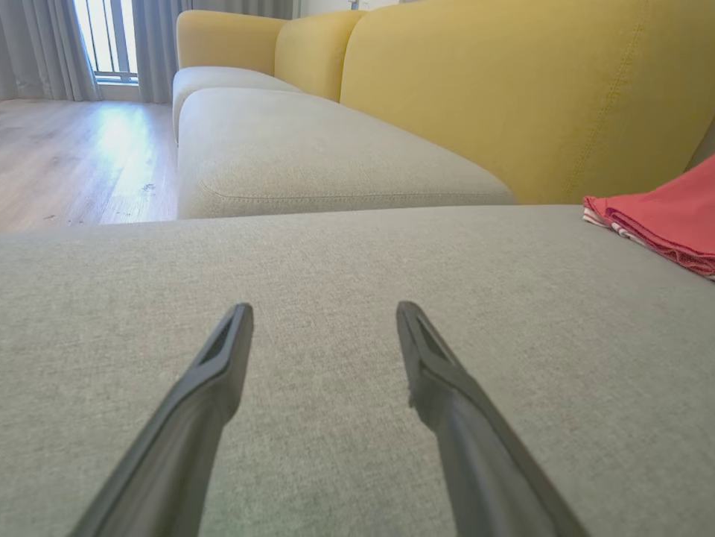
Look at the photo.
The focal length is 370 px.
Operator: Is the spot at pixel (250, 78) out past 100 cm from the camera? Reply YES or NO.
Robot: YES
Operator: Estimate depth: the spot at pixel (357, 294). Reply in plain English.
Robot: Maybe 21 cm.
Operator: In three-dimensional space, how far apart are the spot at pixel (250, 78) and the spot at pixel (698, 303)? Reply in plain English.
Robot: The distance is about 181 cm.
